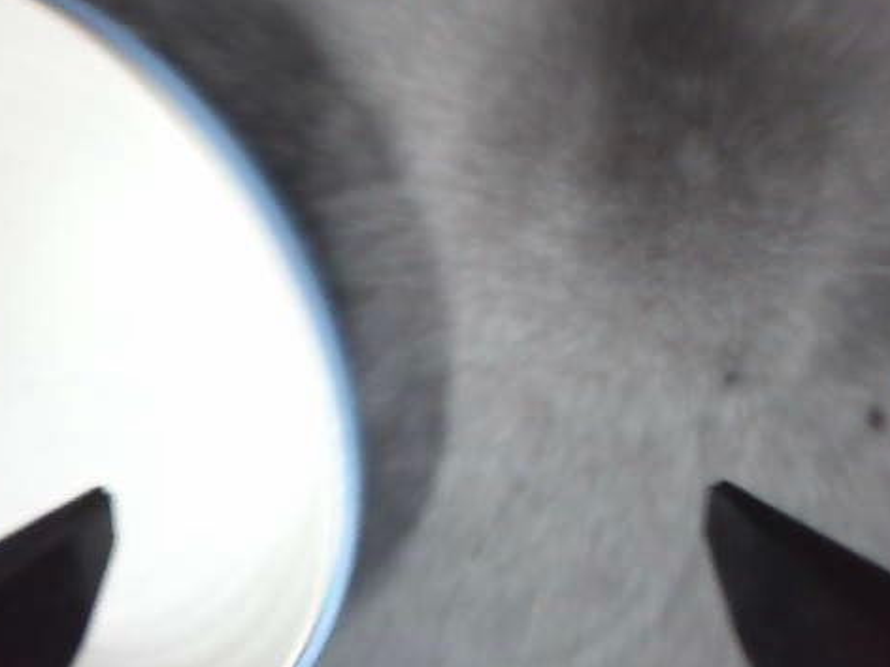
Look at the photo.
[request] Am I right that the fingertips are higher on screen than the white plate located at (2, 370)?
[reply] No.
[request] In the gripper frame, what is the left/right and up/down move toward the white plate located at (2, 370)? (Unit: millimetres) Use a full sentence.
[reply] It's 112 millimetres left and 28 millimetres down in the gripper's frame.
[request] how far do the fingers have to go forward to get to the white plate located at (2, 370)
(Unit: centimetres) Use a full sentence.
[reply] Depth-wise, along the approach, the white plate located at (2, 370) lies in front of the fingers by 10.7 centimetres.
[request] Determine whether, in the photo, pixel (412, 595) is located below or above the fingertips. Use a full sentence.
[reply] Pixel (412, 595) appears below the fingertips in the photo.
